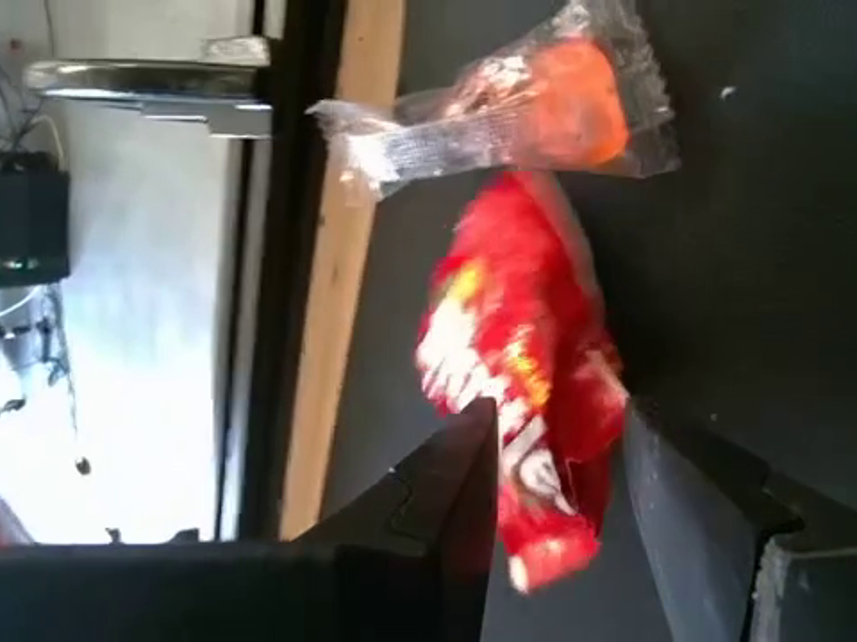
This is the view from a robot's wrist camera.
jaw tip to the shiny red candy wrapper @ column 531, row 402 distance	0.8 cm
